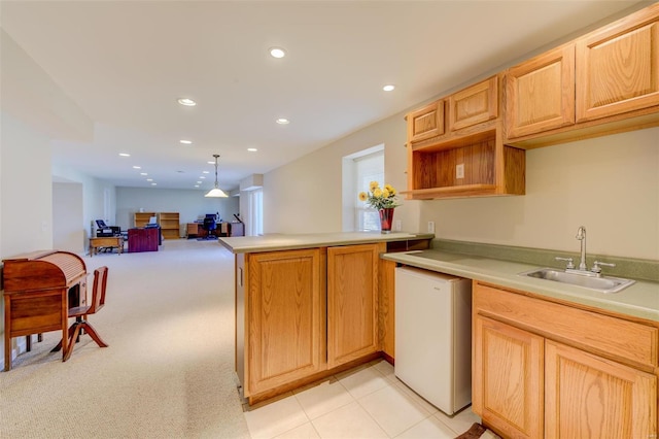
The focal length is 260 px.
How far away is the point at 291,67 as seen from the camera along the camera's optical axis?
6.82 ft

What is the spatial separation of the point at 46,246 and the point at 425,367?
4142mm

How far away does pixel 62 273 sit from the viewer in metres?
2.30

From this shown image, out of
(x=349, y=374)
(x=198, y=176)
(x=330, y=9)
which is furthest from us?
(x=198, y=176)

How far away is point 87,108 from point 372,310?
367 cm

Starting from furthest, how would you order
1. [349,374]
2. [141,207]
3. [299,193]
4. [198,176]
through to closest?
1. [141,207]
2. [198,176]
3. [299,193]
4. [349,374]

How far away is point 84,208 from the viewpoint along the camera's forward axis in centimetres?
788

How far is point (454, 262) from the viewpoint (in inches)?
76.3

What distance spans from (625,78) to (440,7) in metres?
0.99

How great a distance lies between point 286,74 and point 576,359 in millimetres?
2559

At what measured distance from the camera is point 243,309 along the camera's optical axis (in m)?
1.77

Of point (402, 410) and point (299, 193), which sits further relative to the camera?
point (299, 193)

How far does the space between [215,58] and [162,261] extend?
6694mm

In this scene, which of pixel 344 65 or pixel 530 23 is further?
pixel 344 65

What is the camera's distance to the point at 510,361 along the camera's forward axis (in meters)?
1.46

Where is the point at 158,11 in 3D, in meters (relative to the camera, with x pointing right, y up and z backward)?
(-0.97, 1.18, -1.50)

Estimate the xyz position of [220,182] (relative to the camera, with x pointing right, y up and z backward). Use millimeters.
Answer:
(-4118, 1386, -10000)

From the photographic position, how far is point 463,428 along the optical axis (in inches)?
64.2

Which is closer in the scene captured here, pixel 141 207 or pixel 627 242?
pixel 627 242

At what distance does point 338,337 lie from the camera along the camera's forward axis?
2111 mm

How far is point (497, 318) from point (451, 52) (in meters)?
1.81

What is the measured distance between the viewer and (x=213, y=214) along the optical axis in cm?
1304

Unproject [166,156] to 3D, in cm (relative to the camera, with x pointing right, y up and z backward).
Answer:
(-335, 130, -541)
